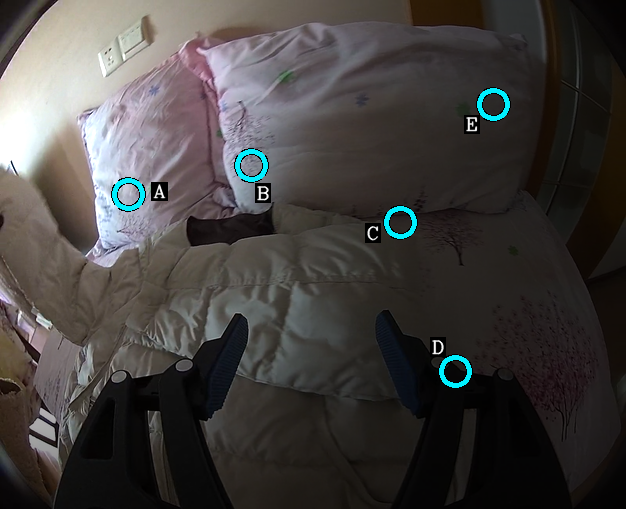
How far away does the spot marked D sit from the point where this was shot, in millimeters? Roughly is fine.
around 65 mm
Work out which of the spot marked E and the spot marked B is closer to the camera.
the spot marked E
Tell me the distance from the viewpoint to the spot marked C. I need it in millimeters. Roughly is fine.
around 367 mm
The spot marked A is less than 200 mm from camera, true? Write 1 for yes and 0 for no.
0
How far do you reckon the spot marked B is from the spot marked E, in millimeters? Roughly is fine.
around 375 mm
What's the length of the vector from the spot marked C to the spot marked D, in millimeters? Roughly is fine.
around 329 mm
